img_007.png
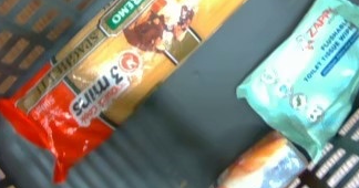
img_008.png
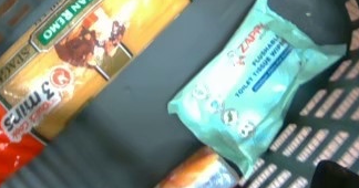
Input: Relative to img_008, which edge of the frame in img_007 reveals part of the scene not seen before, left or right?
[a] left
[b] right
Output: [a]
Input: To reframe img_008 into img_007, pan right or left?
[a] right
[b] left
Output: [b]
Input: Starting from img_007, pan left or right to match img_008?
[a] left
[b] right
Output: [b]
